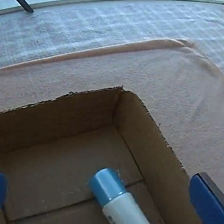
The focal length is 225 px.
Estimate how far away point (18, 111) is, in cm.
19.4
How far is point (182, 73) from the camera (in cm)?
36.0
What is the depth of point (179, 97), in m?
0.324
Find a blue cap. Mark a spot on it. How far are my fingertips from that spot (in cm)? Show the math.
Where the fingertips would meet: pixel (97, 165), depth ~ 13.1 cm
Blue cap: pixel (107, 186), depth ~ 19.8 cm
Forward = object depth - fingertip depth = 19.8 - 13.1 = 6.7 cm
Right of the fingertips ~ 0.9 cm
Down from the fingertips ~ 3.9 cm
Distance = sqrt(forward**2 + right**2 + down**2) = sqrt(6.7**2 + 0.9**2 + 3.9**2) = 7.8 cm
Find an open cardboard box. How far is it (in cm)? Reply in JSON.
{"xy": [56, 113], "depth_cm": 21.7}
